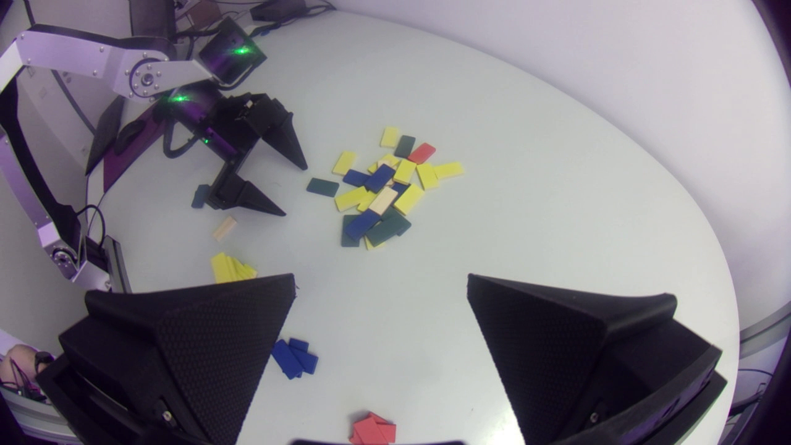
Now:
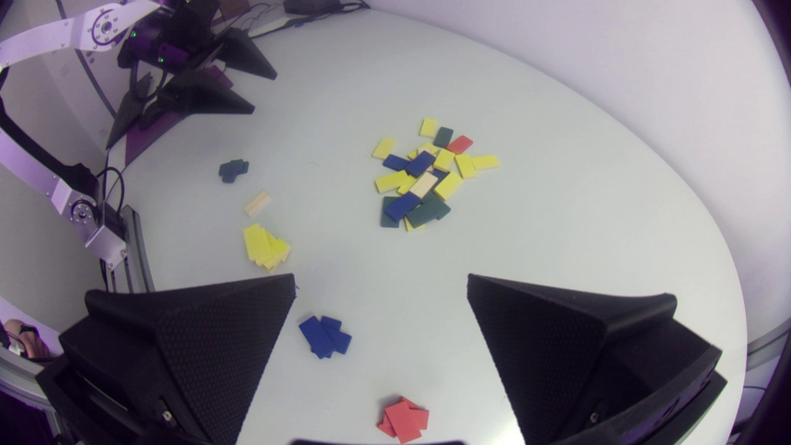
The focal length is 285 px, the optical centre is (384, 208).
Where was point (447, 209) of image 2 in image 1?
[408, 224]
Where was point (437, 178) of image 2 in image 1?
[397, 192]
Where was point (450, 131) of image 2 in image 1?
[412, 139]
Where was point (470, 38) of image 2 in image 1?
[437, 35]
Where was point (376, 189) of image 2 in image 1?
[336, 207]
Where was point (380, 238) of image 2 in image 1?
[341, 258]
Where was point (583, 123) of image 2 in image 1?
[555, 117]
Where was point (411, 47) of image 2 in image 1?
[375, 50]
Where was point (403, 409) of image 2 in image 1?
[371, 424]
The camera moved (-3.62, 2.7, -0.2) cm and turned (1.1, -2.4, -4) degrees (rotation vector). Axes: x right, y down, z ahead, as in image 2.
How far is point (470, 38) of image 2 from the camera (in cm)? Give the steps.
Match in image 1: (437, 35)
Lens distortion: too large to triangulate
Depth ≈ 64.5 cm
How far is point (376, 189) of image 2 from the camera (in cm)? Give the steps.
Match in image 1: (336, 207)
Lens distortion: small
Without the rotation = (336, 207) rotated by (-1.1, 2.4, 4) degrees = (348, 210)
Disparity in x = 348 − 376 = -28 px
Pixels from centre = 348 − 384 = -36 px
Depth = (focal length × move right − pixels from centre × move ahead) / disparity = (285 × (-3.62) − (-36) × (-0.2)) / (-28) = (-1031.7 − 7.2) / (-28) = -1038.9 / (-28) = 37.1 cm
